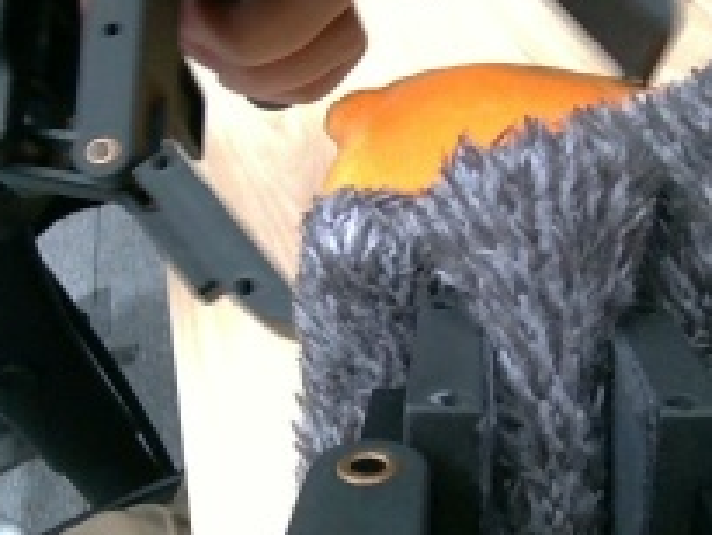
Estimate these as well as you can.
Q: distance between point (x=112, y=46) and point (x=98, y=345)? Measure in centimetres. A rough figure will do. 39 centimetres
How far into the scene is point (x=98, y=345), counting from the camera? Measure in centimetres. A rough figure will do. 50 centimetres
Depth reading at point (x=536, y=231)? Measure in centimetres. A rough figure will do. 8 centimetres
